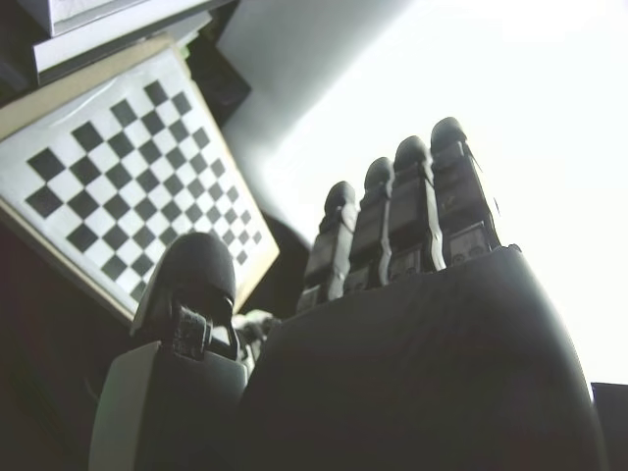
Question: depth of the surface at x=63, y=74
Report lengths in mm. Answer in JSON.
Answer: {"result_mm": 178}

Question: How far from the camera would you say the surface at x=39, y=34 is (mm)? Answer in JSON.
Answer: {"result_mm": 147}

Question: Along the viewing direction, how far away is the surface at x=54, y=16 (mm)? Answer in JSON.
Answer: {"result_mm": 140}

